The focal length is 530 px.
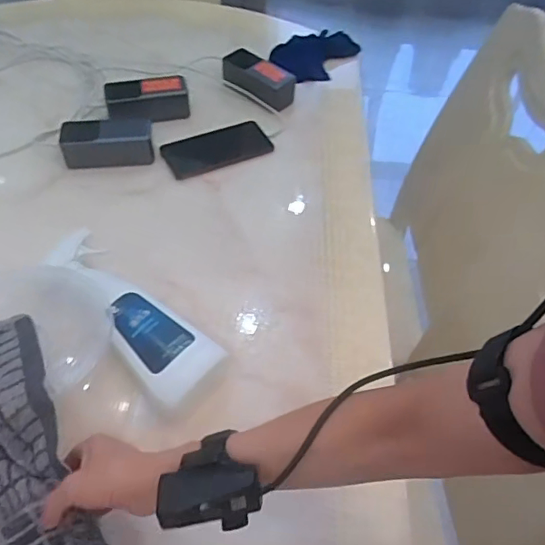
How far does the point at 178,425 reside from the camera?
56.9 cm

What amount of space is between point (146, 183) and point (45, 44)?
1.422 feet

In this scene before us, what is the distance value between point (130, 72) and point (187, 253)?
42.3 cm

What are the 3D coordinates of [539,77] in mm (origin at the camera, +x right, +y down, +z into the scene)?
(393, -287, 780)

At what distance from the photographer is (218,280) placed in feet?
2.239

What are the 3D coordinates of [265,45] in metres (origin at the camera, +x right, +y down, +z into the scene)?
(-0.014, -0.434, 1.015)

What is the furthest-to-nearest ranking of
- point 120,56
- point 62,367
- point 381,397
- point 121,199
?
1. point 120,56
2. point 121,199
3. point 62,367
4. point 381,397

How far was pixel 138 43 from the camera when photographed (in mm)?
1046

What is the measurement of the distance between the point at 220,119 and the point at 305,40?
288 mm

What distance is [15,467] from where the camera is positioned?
476mm

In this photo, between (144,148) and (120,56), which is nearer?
(144,148)

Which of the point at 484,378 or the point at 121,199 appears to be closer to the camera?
the point at 484,378

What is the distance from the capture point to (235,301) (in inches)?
26.31

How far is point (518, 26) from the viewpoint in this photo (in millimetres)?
852

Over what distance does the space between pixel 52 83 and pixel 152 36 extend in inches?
9.12

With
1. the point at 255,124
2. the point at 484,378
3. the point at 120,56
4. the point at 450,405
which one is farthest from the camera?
the point at 120,56

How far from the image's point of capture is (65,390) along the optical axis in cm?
60.8

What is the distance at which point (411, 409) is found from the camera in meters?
0.362

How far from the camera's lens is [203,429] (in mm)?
568

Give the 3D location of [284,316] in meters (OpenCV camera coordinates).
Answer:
(0.015, 0.055, 0.657)

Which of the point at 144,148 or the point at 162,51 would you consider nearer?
the point at 144,148

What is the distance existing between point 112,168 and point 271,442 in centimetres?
57.0

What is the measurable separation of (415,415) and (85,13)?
1072mm
